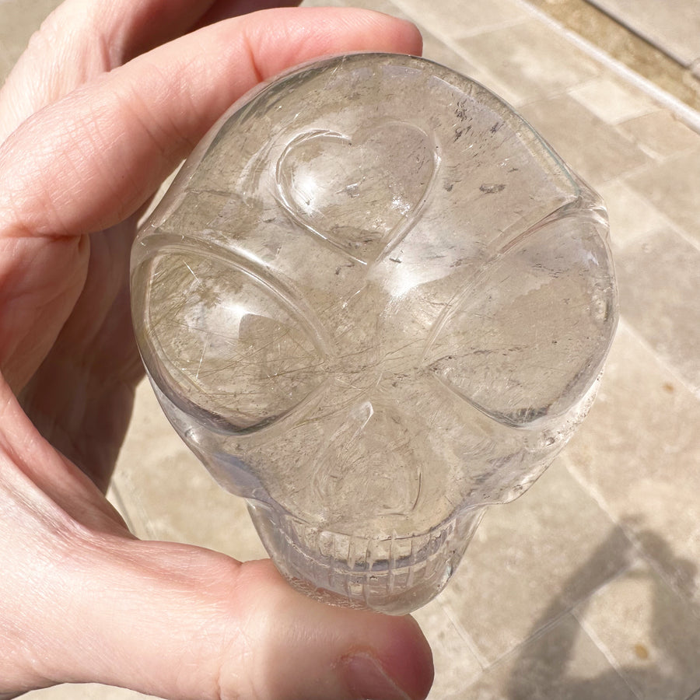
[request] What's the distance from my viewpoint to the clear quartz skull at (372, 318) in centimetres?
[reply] 14.4 cm.
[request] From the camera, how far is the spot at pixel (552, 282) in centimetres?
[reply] 14.5 cm.
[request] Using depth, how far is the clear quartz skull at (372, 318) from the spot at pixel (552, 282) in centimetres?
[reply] 2.5 cm.
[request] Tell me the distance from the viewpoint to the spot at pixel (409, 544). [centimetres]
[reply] 14.9 cm.
